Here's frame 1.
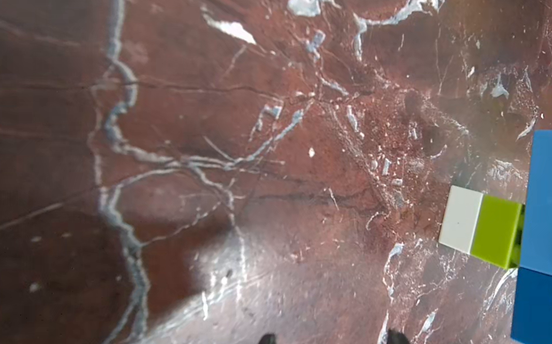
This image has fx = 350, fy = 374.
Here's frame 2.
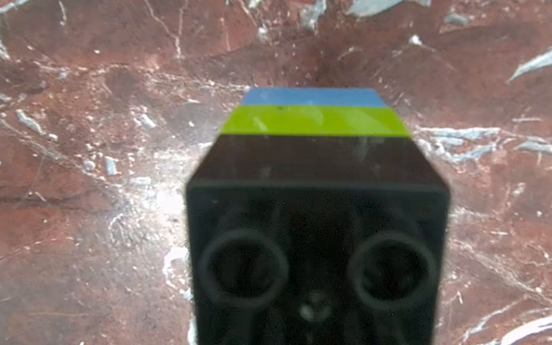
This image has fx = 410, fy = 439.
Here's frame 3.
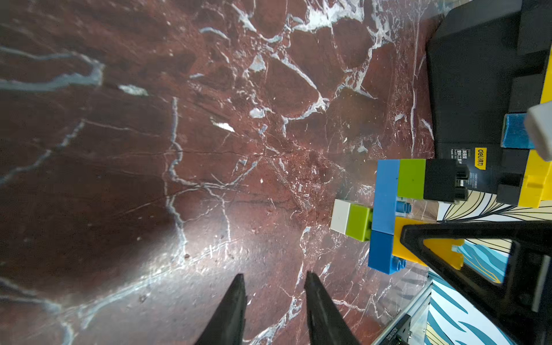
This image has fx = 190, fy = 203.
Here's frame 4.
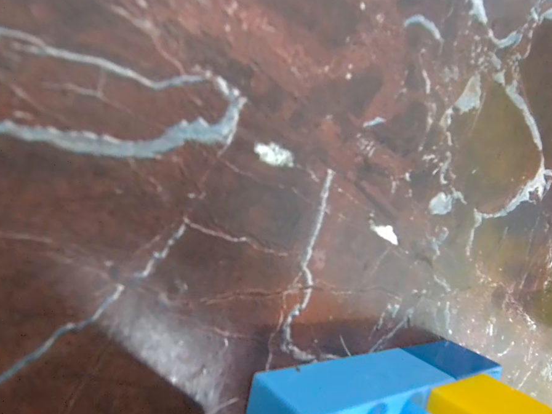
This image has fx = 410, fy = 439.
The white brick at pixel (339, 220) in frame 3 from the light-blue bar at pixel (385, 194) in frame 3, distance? 5.1 cm.
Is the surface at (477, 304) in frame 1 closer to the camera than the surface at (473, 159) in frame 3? Yes.
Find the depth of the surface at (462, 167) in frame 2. 14.4 cm.
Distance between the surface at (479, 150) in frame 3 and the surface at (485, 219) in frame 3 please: 25.5 cm.
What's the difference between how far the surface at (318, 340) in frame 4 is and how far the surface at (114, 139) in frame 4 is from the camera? 4.8 cm.
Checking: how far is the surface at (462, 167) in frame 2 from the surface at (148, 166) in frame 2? 11.7 cm.
